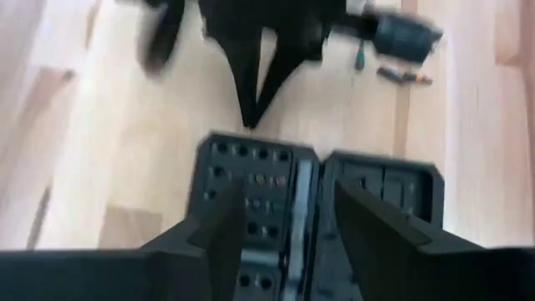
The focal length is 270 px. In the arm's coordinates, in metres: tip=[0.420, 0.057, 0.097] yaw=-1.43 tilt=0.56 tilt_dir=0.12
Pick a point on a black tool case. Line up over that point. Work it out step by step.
Black tool case: pixel (296, 267)
Where the gripper would land: (279, 201)
Offset right in the image ≈ 0.011 m
Offset up in the image ≈ -0.045 m
Image right, in the arm's axes = (cos(yaw), sin(yaw)) = (cos(-1.43), sin(-1.43)) = (0.140, -0.990)
Image up, in the arm's axes = (-sin(yaw), cos(yaw)) = (0.990, 0.140)
Move = offset right × image right + offset up × image up = 0.011 × (0.140, -0.990) + (-0.045) × (0.990, 0.140) = (-0.043, -0.017) m
Goal = tip + move = (0.420, 0.057) + (-0.043, -0.017) = (0.377, 0.040) m
Length of the move = √((-0.043)² + (-0.017)²) = 0.046 m
Lined up before moving (within 0.02 m)? 0.046 ≥ 0.02, so no
